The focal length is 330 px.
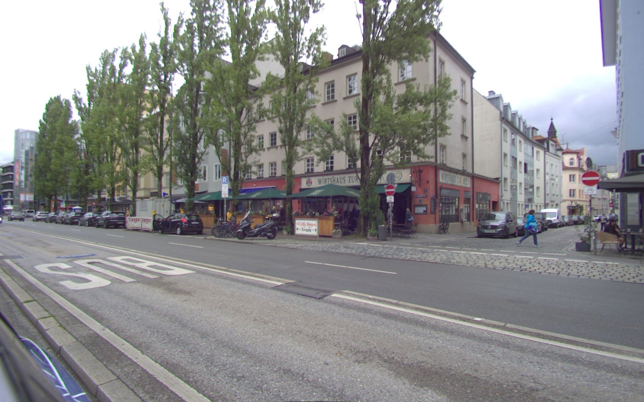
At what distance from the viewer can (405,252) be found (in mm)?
12627

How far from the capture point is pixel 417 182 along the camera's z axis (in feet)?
75.6

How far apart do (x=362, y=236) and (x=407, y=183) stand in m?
7.22

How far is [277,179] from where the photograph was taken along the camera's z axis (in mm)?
32479

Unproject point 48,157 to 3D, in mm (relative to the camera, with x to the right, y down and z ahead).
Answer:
(-56427, -8626, 70241)

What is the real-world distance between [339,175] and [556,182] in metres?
52.1

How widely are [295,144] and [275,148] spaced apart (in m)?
11.4

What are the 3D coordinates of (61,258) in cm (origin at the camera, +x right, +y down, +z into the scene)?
(-729, 164, 954)

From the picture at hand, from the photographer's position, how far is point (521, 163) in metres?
45.3

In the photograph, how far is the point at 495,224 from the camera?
73.4 ft

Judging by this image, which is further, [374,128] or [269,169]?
[269,169]

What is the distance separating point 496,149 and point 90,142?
54.9 meters

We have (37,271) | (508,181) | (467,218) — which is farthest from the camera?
(508,181)

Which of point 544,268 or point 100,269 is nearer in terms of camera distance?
point 100,269

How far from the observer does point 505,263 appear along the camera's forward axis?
9.70 m

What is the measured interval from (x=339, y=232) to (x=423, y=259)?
8158 millimetres

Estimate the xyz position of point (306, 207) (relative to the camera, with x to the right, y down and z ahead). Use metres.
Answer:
(-1.02, 0.73, 31.74)

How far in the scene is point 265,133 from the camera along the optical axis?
112 feet

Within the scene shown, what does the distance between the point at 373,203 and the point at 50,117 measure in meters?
76.0

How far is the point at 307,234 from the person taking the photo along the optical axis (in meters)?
16.5

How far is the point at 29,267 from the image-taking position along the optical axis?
8.05 m

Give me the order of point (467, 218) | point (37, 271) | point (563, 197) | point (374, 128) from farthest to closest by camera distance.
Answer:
1. point (563, 197)
2. point (467, 218)
3. point (374, 128)
4. point (37, 271)

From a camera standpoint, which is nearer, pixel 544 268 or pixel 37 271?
pixel 37 271
